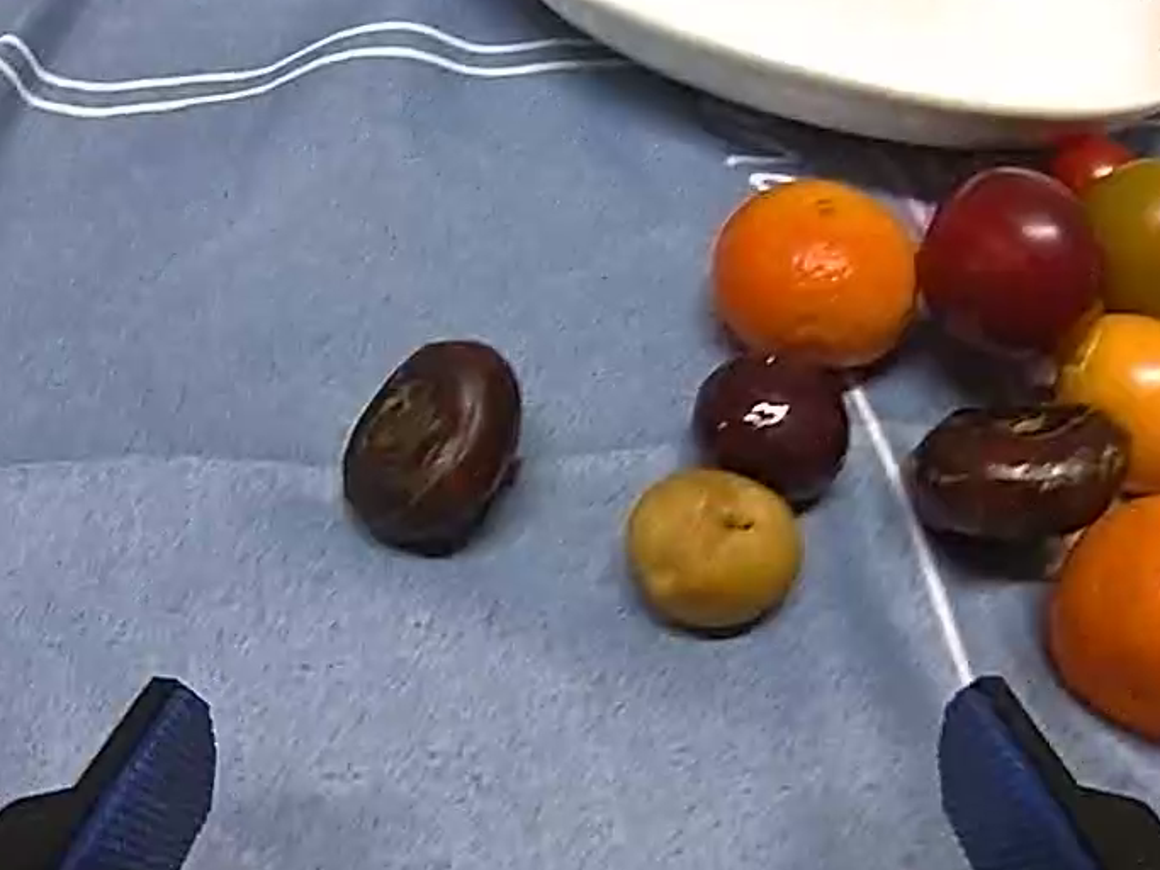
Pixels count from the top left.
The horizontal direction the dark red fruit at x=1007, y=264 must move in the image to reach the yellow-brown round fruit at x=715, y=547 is left.
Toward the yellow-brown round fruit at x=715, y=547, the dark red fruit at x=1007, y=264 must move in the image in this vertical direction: down.
